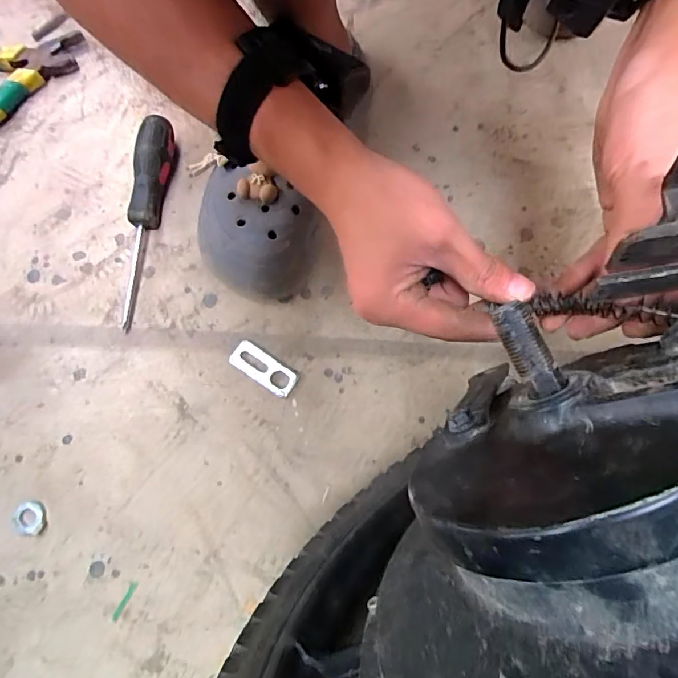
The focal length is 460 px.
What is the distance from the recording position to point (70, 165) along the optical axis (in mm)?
440

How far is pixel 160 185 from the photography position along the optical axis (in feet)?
1.367

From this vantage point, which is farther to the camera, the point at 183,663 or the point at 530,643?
the point at 183,663

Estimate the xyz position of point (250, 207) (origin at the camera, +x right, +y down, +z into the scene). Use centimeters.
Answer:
(-7.1, -10.6, 36.8)

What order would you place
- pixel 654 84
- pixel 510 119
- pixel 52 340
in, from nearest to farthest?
pixel 654 84
pixel 52 340
pixel 510 119

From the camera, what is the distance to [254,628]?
0.750 feet

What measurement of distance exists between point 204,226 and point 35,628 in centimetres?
33.4

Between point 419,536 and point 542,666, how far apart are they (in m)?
0.094

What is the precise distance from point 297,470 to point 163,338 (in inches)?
6.31

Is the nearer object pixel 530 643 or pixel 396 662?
pixel 530 643

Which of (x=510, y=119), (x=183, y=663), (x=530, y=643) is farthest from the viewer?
(x=510, y=119)

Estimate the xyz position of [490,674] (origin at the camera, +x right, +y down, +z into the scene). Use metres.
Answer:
(0.043, 0.096, 0.131)

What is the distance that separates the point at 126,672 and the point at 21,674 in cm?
7.7

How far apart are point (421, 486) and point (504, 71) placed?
0.450 m

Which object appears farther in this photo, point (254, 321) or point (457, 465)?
point (254, 321)

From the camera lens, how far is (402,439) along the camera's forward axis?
372 mm

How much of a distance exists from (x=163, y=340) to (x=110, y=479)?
119 millimetres

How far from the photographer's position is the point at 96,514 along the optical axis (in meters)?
0.360

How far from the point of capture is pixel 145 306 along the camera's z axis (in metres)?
0.401

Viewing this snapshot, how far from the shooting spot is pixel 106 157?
0.442 m

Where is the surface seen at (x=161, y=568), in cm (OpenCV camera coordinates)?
(-13.6, 17.6, 35.1)

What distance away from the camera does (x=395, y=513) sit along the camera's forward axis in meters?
0.296

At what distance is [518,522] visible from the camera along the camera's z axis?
0.126 metres
